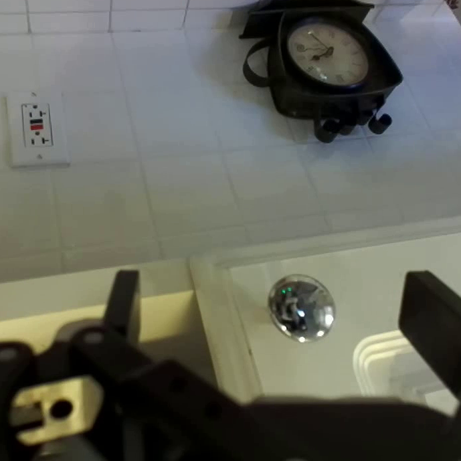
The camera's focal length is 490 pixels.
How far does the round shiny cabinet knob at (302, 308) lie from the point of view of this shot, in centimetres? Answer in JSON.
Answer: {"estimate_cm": 21.3}
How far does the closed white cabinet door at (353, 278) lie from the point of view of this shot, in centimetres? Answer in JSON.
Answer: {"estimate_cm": 24.1}
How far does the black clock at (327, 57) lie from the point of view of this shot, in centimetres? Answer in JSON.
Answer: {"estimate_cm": 69.9}
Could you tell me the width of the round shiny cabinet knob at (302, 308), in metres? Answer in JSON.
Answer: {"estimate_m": 0.028}
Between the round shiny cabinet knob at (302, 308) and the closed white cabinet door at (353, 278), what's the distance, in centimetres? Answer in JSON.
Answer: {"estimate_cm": 4.3}
